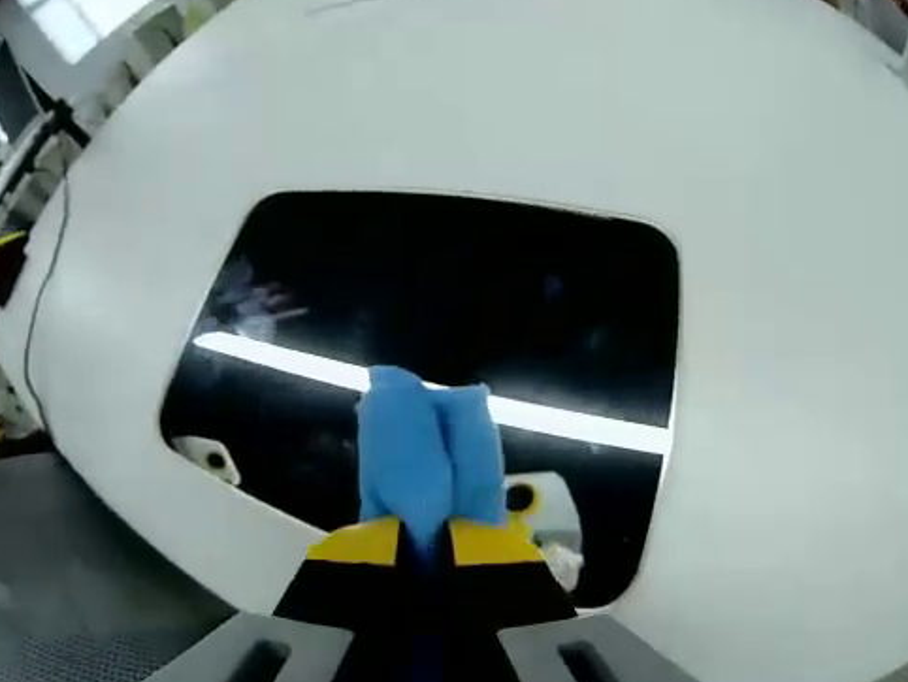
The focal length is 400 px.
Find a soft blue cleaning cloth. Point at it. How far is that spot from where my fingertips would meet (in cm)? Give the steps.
Where the fingertips would meet: pixel (437, 505), depth ≈ 12.8 cm
Soft blue cleaning cloth: pixel (430, 460), depth ≈ 10.7 cm
Ahead = object depth - fingertip depth = 10.7 - 12.8 = -2.1 cm
Right of the fingertips ≈ -0.4 cm
Down from the fingertips ≈ -2.3 cm
Straight-line distance = √(ahead² + right² + down²) = √((-2.1)² + (-0.4)² + (-2.3)²) = 3.1 cm
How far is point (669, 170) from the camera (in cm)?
15.9
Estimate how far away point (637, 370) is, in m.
0.127
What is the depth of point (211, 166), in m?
0.269
